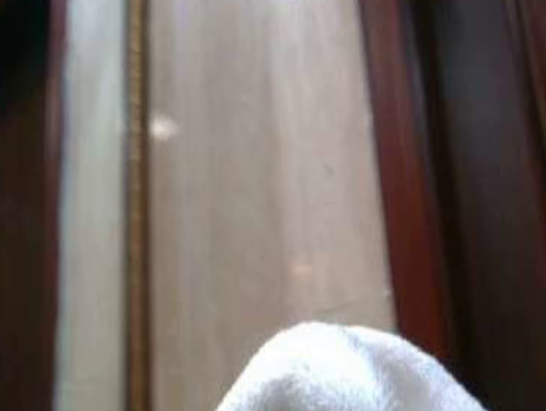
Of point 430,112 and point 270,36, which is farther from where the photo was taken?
point 270,36

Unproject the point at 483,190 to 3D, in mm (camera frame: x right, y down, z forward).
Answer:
(314, -17, 688)

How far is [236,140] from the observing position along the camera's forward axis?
90.3 centimetres

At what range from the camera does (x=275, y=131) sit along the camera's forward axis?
84.6 cm

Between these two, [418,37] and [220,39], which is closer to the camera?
[418,37]

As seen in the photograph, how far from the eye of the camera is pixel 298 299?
2.438 ft

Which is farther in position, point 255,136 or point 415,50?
point 255,136

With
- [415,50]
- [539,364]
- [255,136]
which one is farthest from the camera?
[255,136]

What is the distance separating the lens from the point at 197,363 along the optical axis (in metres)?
0.82

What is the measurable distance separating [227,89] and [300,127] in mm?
197

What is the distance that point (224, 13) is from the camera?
3.252ft

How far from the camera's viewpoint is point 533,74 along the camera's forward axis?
2.268ft

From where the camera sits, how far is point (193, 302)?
0.86 meters

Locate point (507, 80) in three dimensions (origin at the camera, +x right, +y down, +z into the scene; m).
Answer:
(0.356, -0.143, 0.710)

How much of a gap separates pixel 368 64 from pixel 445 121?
5.29 inches

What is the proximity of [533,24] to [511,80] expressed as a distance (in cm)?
7.1

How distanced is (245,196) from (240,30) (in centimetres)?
25.6

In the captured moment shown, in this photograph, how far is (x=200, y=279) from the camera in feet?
2.88

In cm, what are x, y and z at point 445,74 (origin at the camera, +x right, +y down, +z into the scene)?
(28.1, -15.9, 77.2)

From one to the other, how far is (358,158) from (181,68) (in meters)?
0.44

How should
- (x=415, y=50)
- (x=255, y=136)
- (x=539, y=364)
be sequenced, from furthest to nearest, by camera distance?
1. (x=255, y=136)
2. (x=415, y=50)
3. (x=539, y=364)

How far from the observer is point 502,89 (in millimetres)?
711

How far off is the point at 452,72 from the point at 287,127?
0.28 m
